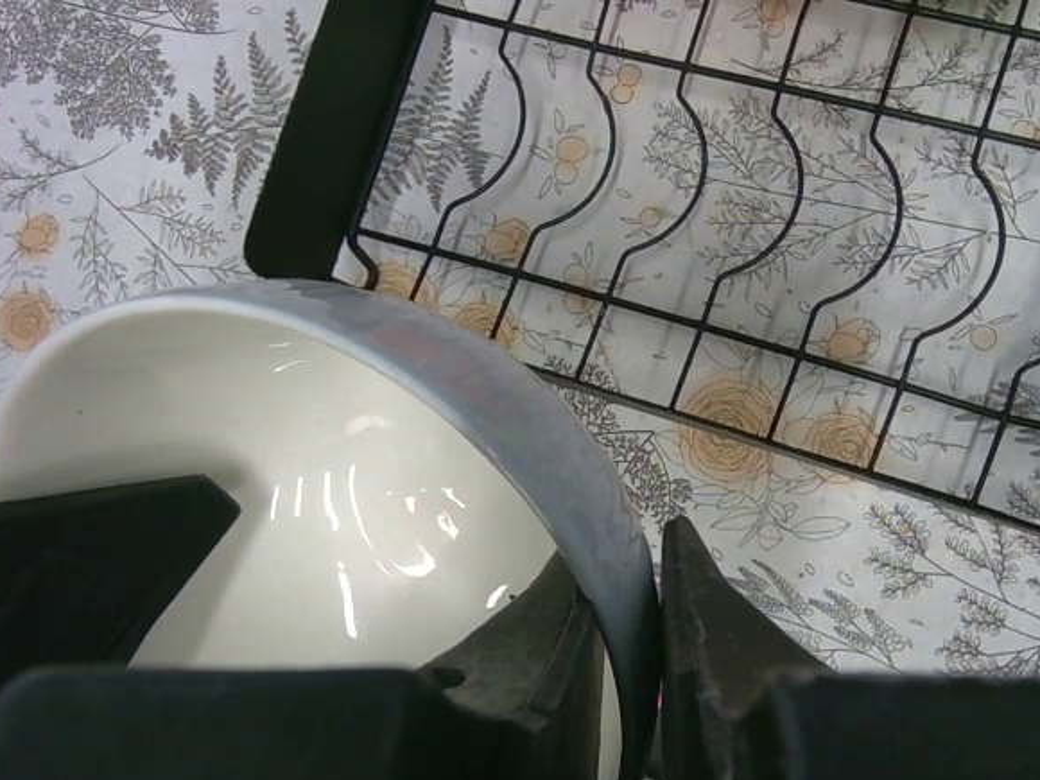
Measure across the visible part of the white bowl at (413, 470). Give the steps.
Physical size ≈ 10.2 cm
Opposite edges: (1, 405), (652, 594)
Size in pixels = √((652 - 1)² + (594 - 405)²) = 678 px
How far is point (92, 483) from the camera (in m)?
0.136
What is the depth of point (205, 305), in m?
0.101
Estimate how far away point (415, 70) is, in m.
0.321
